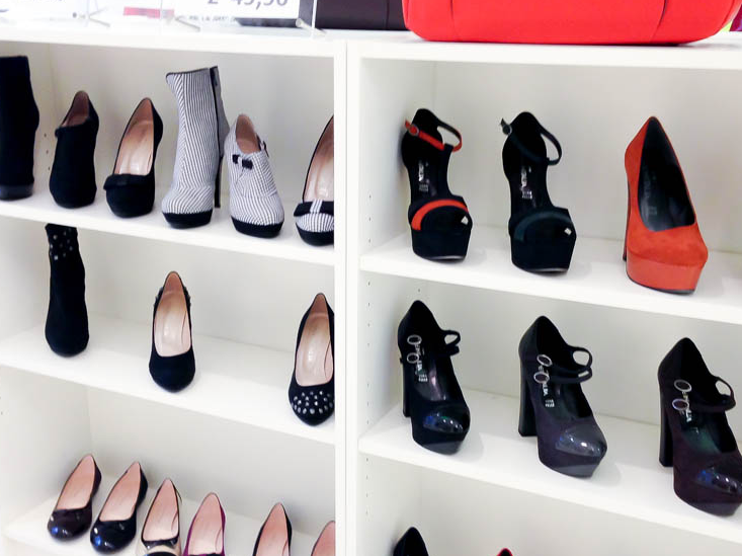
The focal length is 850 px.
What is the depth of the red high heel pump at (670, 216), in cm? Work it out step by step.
Edges: (656, 118), (656, 291)
Physical size ~ 26.4 cm
Size in pixels = 291 - 118 = 173 px
Distance from the camera = focal length * physical size / size in pixels = 850 * 26.4 / 173 = 129.7 cm
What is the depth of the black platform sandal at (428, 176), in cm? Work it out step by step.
Edges: (425, 109), (444, 261)
Physical size ~ 25.5 cm
Size in pixels = sqrt((444 - 425)**2 + (261 - 109)**2) = 153 px
Distance from the camera = focal length * physical size / size in pixels = 850 * 25.5 / 153 = 141.7 cm
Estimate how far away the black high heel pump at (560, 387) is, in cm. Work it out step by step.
Edges: (543, 315), (572, 476)
Physical size ~ 27.9 cm
Size in pixels = sqrt((572 - 543)**2 + (476 - 315)**2) = 164 px
Distance from the camera = focal length * physical size / size in pixels = 850 * 27.9 / 164 = 144.6 cm
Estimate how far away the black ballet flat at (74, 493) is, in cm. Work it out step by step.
Edges: (93, 456), (56, 540)
Physical size ~ 22.3 cm
Size in pixels = sqrt((93 - 56)**2 + (540 - 456)**2) = 92 px
Distance from the camera = focal length * physical size / size in pixels = 850 * 22.3 / 92 = 206.0 cm
